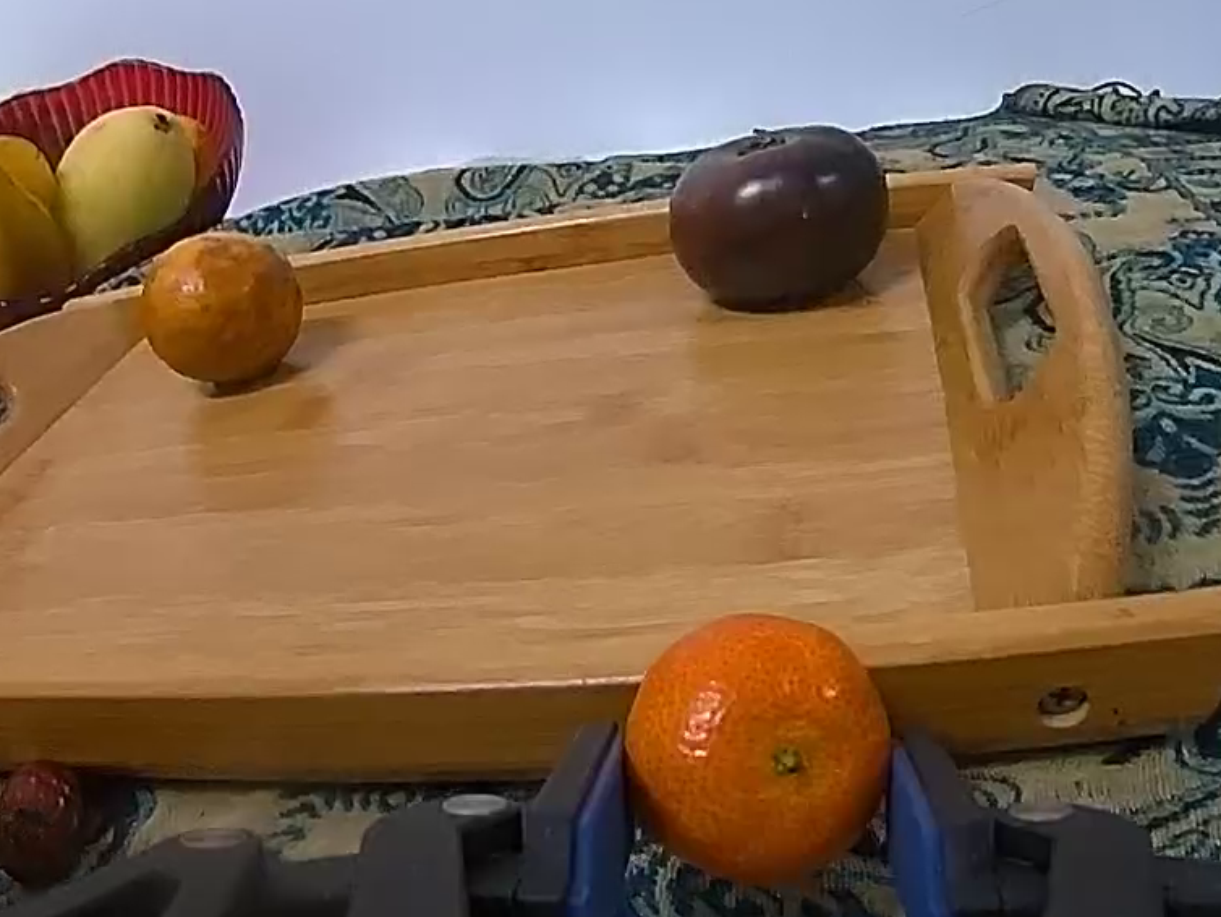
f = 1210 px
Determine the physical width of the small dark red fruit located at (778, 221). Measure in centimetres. 6.5 cm
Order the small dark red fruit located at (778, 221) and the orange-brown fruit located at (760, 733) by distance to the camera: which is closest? the orange-brown fruit
